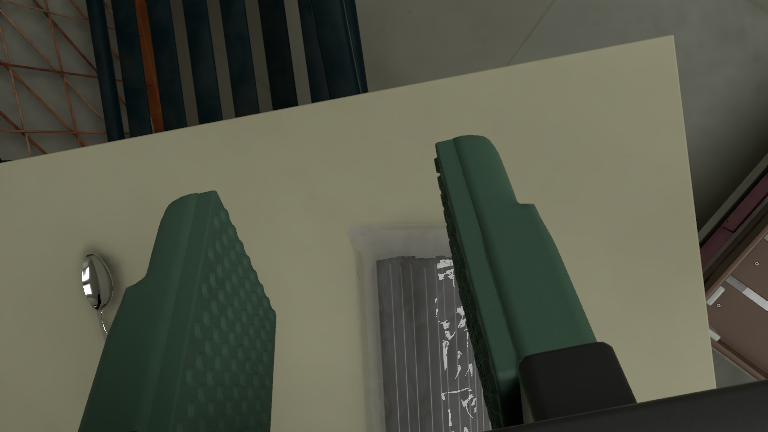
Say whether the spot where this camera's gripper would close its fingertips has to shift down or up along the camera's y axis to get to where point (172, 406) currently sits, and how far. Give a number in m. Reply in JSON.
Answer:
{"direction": "down", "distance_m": 0.021}

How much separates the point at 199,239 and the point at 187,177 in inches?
15.91

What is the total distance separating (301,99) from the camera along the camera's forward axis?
4.082 feet

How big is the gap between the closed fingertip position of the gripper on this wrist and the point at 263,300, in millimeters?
23

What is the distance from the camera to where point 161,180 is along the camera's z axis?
50.0 centimetres

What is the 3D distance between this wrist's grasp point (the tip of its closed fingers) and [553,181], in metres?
0.319

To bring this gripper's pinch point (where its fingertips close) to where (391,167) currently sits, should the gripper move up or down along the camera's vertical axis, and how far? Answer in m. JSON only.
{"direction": "up", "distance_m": 0.038}

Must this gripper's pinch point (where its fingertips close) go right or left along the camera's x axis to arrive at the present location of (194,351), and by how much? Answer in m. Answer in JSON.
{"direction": "left", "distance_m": 0.020}

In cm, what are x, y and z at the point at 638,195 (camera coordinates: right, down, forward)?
(16.3, -1.3, 41.3)

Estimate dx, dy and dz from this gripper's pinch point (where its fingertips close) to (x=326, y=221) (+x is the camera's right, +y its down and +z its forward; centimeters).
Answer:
(-3.4, 0.0, 33.8)

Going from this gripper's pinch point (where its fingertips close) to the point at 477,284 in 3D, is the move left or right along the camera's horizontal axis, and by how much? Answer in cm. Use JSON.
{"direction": "right", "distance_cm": 2.0}

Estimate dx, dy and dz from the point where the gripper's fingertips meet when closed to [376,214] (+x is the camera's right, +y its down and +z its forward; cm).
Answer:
(0.2, -0.5, 32.8)

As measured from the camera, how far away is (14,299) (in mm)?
549

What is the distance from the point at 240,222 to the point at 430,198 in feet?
0.483

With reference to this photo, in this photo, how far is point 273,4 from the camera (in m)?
0.813

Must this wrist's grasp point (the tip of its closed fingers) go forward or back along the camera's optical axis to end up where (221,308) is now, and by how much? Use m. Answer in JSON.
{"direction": "back", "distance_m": 0.024}

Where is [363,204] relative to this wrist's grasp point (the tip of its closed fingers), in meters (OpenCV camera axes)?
(-0.007, -0.013, 0.329)

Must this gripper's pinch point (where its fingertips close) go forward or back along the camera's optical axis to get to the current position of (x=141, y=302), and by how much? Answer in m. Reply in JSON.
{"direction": "back", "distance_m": 0.032}

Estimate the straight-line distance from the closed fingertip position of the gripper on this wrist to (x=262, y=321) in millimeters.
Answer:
25

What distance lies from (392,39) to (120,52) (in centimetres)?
49.7
